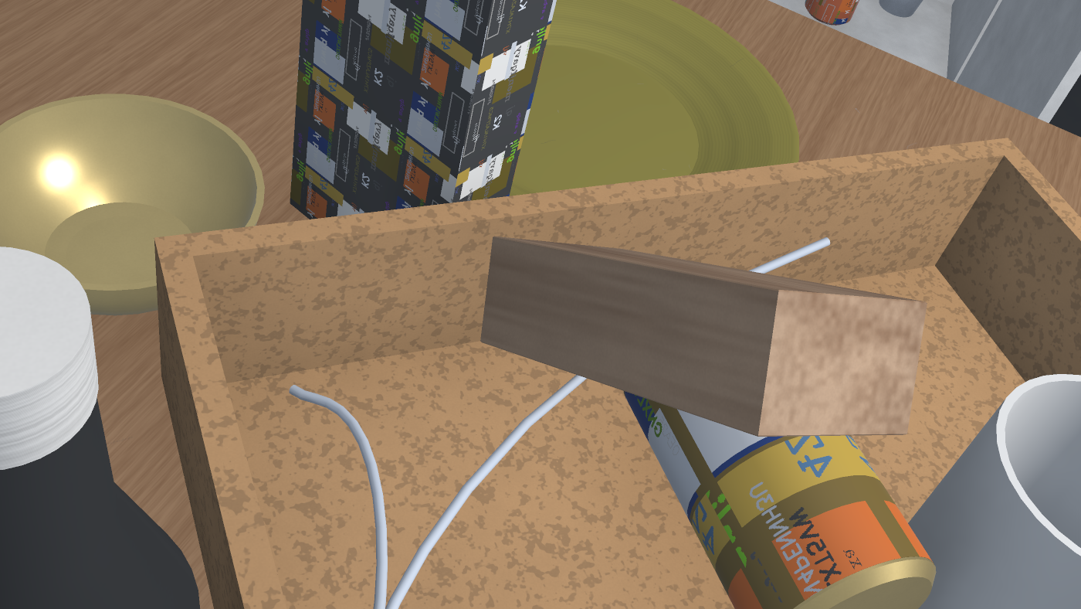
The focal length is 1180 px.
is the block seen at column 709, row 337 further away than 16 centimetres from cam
Yes
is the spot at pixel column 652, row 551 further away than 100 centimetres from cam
No
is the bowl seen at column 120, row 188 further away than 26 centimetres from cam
Yes
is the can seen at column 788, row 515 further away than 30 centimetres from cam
Yes
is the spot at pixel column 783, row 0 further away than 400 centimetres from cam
No
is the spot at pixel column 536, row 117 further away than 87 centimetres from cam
No
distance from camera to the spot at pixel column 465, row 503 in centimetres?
Around 43.9 centimetres
